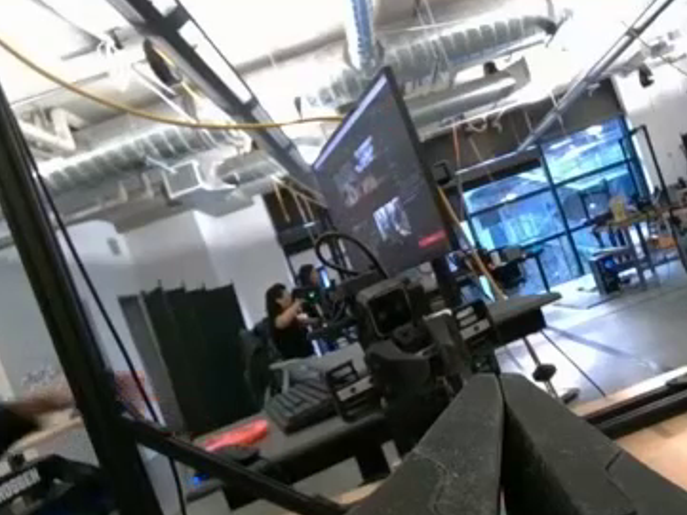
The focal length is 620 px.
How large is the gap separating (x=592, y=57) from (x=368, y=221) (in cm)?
473.5

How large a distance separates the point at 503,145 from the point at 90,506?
536.7cm

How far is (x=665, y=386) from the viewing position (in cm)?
77.6

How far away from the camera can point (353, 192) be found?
1.489 m

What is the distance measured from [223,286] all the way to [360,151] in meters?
4.353

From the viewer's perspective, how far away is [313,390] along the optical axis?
132.2cm

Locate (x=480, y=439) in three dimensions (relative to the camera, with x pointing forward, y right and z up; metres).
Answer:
(0.075, 0.017, -0.023)

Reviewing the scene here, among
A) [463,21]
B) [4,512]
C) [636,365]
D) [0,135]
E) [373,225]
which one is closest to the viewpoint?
[0,135]

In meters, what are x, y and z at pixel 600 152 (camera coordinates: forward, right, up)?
(5.518, 2.389, 0.983)

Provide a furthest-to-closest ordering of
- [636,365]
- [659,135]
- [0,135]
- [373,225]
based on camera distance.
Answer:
1. [659,135]
2. [636,365]
3. [373,225]
4. [0,135]

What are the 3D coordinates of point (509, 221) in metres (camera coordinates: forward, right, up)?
(5.661, 1.553, 0.340)

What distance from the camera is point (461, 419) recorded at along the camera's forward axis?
0.083 meters

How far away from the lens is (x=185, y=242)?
18.656 feet

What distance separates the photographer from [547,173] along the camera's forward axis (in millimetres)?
5585

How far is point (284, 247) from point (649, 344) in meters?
3.204

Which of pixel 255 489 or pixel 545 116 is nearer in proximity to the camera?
pixel 255 489

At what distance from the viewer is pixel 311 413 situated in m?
1.193

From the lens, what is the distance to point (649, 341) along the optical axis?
4.111m

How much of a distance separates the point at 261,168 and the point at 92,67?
176.2 cm

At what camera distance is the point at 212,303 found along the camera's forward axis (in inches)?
216.43

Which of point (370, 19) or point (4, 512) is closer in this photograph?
point (4, 512)

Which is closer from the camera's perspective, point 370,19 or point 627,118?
point 370,19

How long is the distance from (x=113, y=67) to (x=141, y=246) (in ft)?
6.632
